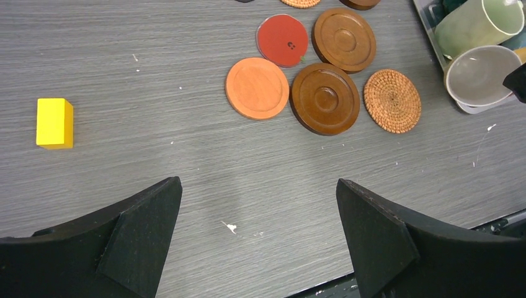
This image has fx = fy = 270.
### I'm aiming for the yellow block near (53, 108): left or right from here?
left

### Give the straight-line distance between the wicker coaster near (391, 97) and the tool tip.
~363 millimeters

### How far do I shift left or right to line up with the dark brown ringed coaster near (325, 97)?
97 millimeters to the right

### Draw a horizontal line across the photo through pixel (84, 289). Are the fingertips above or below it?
above

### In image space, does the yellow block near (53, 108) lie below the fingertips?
no

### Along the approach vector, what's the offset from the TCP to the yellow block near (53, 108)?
~133 millimeters

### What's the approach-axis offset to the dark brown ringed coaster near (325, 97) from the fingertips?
~230 millimeters

